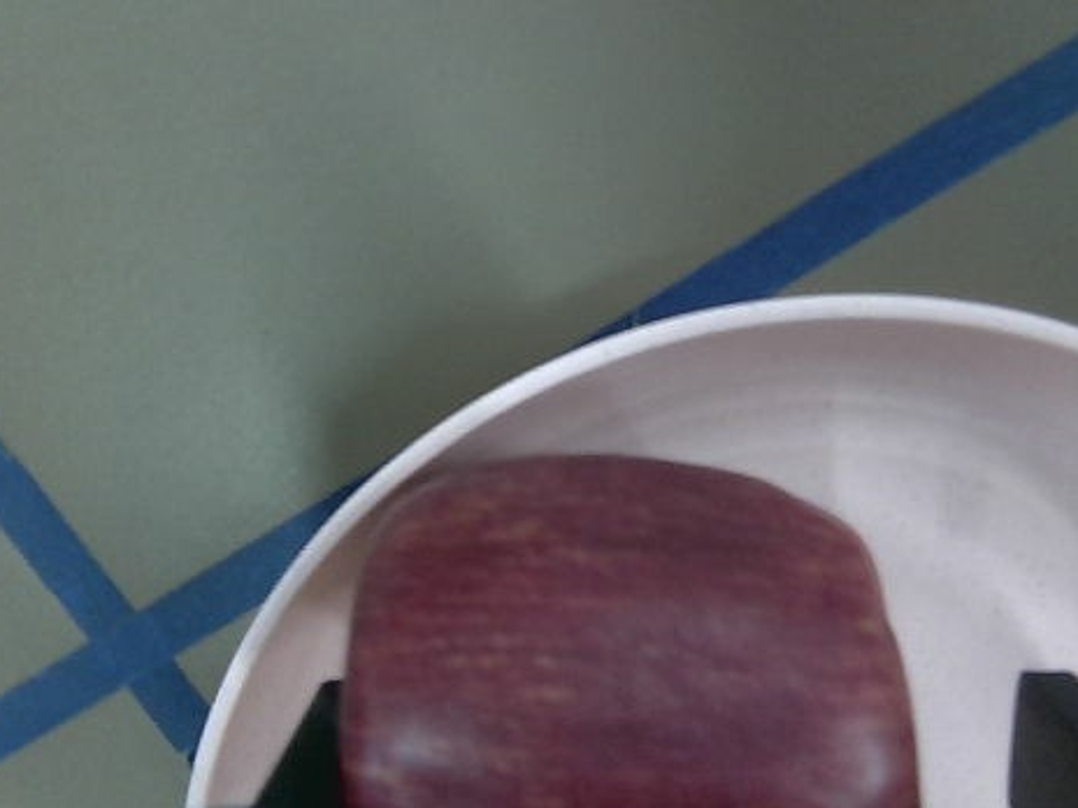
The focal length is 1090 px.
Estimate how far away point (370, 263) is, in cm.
16.6
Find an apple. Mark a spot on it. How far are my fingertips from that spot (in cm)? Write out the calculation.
Where the fingertips would meet: pixel (696, 705), depth ≈ 15.9 cm
Apple: pixel (628, 730), depth ≈ 10.8 cm
Ahead = object depth - fingertip depth = 10.8 - 15.9 = -5.1 cm
Right of the fingertips ≈ -1.0 cm
Down from the fingertips ≈ -1.0 cm
Straight-line distance = √(ahead² + right² + down²) = √((-5.1)² + (-1.0)² + (-1.0)²) = 5.3 cm
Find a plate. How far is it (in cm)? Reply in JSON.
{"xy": [1067, 505], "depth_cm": 17.0}
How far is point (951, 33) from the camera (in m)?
0.160
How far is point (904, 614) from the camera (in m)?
0.179
